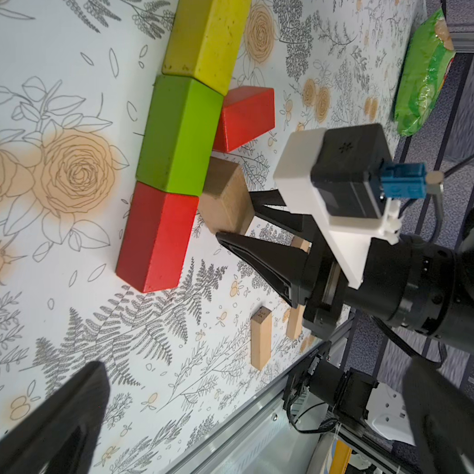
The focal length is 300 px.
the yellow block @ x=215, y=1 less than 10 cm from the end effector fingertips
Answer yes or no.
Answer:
no
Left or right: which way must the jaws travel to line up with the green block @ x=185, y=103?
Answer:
Looks like left.
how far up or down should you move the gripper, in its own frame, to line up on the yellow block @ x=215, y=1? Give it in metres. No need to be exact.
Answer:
For the arm to point straight at the yellow block @ x=215, y=1, its up/down shift in gripper coordinates is 0.10 m up.
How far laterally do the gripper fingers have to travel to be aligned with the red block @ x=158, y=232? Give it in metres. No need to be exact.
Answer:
Roughly 0.05 m left for the red block @ x=158, y=232.
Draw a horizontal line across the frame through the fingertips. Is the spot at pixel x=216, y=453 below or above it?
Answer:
The spot at pixel x=216, y=453 appears below the fingertips in the frame.
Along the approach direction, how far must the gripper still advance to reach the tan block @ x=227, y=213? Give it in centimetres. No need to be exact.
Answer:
Estimated 12 cm.
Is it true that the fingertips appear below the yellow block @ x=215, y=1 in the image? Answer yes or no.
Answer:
Yes.
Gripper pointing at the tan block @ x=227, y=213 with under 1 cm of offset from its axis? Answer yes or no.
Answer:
no
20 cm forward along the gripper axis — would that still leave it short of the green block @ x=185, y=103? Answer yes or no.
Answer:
no
